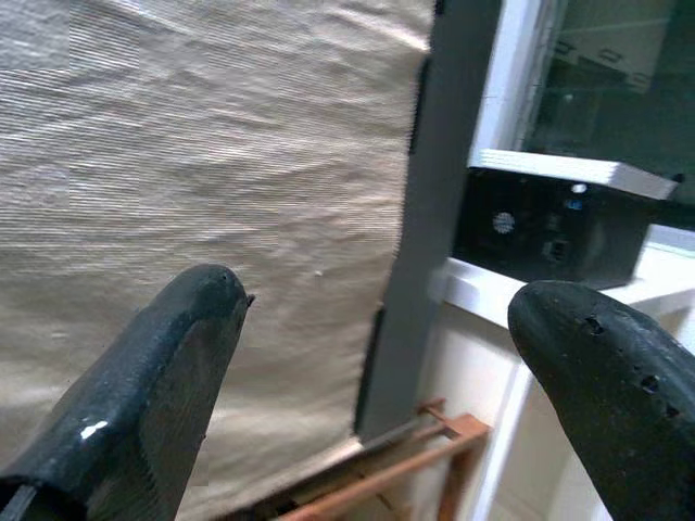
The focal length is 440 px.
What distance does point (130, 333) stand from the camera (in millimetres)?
66

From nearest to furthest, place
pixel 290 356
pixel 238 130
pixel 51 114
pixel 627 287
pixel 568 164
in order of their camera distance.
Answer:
pixel 51 114 < pixel 238 130 < pixel 290 356 < pixel 568 164 < pixel 627 287

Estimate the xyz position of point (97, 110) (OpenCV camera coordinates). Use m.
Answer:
(-0.112, -0.064, 0.198)

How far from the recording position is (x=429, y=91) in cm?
32.0

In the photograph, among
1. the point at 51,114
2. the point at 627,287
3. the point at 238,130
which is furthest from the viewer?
the point at 627,287

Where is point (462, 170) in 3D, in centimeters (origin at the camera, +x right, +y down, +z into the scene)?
(9.9, -7.0, 37.4)

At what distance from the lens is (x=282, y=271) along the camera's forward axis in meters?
0.281

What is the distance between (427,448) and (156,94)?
425 mm

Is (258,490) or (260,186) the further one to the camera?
(258,490)

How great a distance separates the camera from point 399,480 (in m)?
0.415

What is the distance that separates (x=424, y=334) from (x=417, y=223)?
0.120 meters

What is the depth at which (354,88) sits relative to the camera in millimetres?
280

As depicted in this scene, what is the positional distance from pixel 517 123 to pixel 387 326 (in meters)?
0.682

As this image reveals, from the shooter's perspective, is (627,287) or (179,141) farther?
(627,287)

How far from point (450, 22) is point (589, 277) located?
367mm

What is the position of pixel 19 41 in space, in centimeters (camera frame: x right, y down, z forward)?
(-13.2, -8.5, 17.8)

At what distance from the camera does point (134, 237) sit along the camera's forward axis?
0.221 m

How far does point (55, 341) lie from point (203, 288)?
18.2cm

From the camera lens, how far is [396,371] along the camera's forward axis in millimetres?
400

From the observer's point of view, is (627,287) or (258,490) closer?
(258,490)

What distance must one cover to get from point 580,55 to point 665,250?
1.388 ft

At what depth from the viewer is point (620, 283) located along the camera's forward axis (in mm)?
604

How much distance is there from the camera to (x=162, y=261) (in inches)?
9.15
